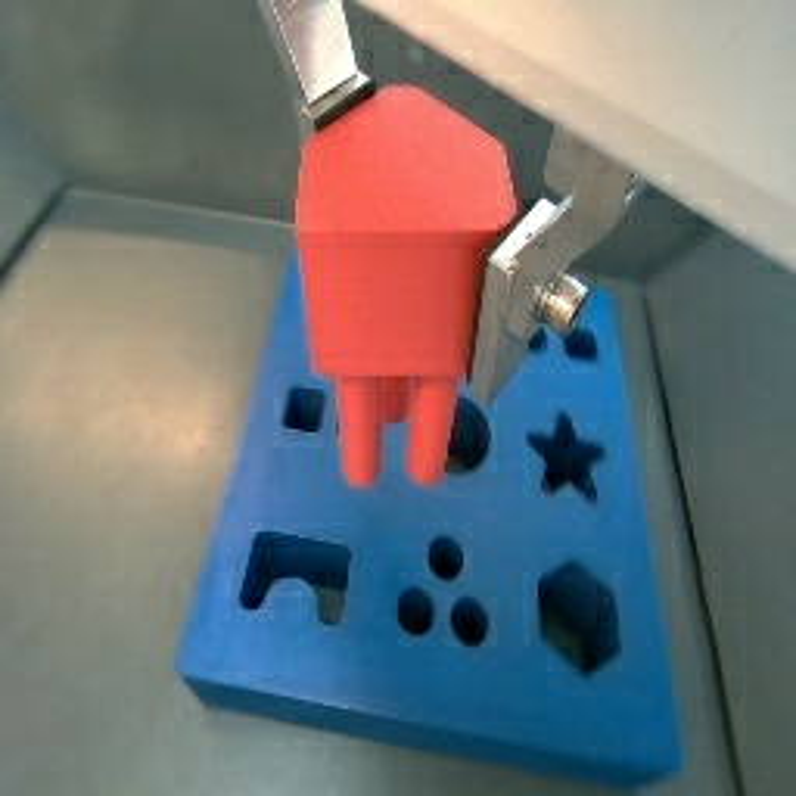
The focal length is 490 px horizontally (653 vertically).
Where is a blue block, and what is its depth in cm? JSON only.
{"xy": [505, 610], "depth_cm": 24.0}
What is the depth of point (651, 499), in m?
0.331
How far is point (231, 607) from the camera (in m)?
0.235
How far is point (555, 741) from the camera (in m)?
0.214
